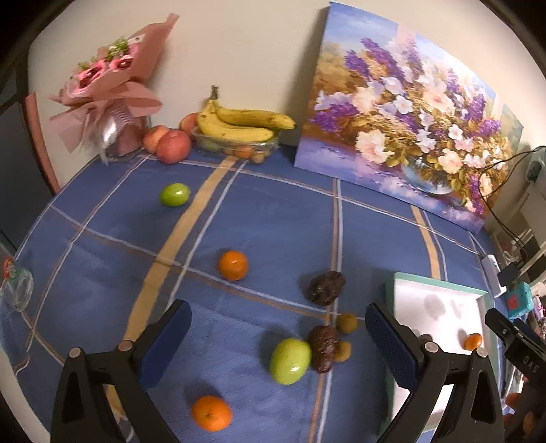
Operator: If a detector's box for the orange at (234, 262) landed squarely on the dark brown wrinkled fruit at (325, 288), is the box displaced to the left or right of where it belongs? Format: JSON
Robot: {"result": "right"}
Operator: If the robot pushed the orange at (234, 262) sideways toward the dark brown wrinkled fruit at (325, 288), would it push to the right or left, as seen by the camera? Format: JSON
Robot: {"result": "right"}
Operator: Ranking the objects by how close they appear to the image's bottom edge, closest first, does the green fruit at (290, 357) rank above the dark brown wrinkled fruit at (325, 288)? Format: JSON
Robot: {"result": "yes"}
